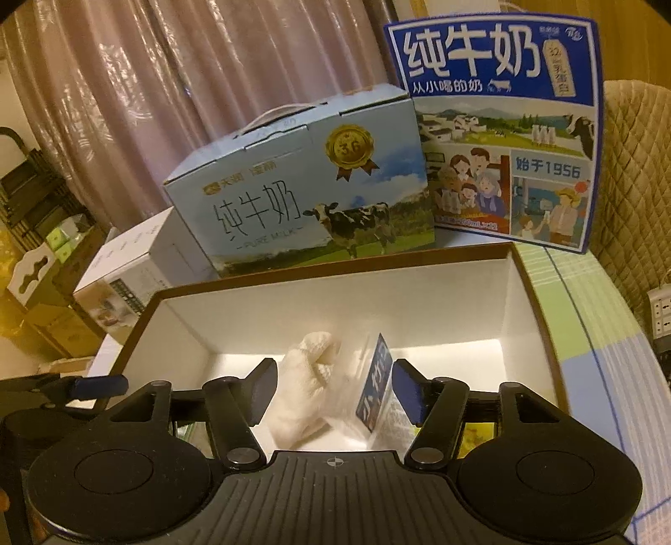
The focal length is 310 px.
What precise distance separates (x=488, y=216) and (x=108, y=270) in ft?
1.702

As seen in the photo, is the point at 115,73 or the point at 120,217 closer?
the point at 115,73

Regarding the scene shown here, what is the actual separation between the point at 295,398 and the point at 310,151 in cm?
22.7

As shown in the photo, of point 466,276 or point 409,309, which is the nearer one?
point 466,276

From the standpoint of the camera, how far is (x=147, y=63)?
32.79 inches

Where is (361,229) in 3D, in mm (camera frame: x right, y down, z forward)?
(30, -68, 351)

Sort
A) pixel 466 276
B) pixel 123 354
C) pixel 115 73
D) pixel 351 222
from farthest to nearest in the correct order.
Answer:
pixel 115 73 → pixel 351 222 → pixel 123 354 → pixel 466 276

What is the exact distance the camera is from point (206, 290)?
0.283 m

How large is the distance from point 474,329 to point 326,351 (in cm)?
13.7

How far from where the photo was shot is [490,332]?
266mm

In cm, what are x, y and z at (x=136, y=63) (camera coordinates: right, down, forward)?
(-81.1, -92.3, 82.9)

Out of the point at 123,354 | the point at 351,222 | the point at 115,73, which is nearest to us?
the point at 123,354

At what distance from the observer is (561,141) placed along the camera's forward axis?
23.2 cm

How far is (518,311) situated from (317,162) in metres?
0.227

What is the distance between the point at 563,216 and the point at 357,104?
0.263 metres

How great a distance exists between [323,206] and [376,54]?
913 millimetres

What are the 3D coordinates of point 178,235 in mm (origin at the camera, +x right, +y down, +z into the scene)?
(-238, -82, 429)

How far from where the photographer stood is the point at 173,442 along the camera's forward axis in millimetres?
56

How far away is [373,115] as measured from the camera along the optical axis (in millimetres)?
262

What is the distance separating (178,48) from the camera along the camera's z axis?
803mm

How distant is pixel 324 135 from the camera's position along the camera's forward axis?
0.895ft

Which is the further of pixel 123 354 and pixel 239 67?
pixel 239 67

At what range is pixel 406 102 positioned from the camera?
0.827 feet
